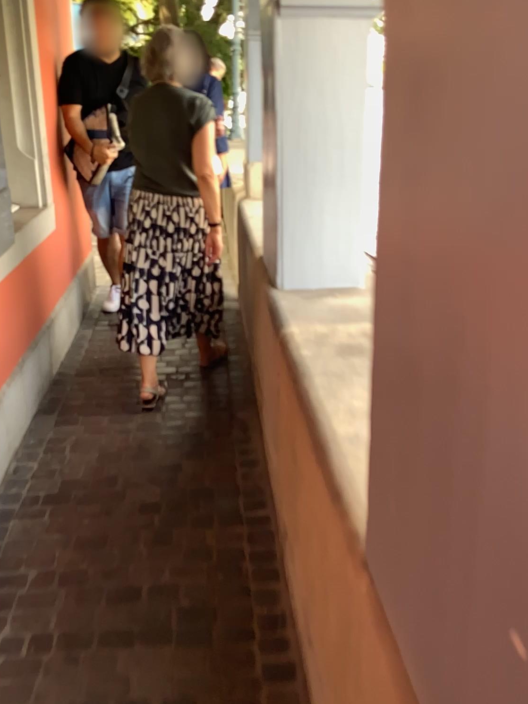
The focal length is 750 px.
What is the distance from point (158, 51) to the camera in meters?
3.02

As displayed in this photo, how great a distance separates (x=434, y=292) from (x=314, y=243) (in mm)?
1798

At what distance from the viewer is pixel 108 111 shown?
4.14 metres

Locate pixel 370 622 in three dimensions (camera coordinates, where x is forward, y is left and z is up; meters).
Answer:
(1.11, -0.16, -0.39)

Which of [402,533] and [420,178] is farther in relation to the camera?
[402,533]

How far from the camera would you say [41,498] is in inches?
105

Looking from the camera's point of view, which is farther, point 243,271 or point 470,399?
point 243,271

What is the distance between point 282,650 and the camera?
2003 mm

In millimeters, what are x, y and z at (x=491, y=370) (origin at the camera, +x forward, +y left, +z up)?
(620, -187, -15)

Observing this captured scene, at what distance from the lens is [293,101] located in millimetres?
2498

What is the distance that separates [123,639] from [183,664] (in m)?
0.19

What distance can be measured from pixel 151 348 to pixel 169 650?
1656 mm

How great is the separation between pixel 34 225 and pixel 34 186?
190mm

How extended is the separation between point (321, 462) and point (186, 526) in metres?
1.07

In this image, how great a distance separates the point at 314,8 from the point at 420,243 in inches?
70.1

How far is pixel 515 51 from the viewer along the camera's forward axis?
21.0 inches

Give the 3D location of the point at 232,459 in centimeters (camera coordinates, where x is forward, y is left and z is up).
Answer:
(294, 12, -42)

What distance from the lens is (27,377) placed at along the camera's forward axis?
10.3 feet

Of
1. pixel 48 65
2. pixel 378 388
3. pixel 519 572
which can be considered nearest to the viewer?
pixel 519 572

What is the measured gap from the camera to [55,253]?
387cm

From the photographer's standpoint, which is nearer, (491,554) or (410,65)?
(491,554)

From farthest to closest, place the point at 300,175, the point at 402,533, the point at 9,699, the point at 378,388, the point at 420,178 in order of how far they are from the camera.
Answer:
the point at 300,175 > the point at 9,699 > the point at 378,388 > the point at 402,533 > the point at 420,178

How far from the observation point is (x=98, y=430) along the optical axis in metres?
3.17
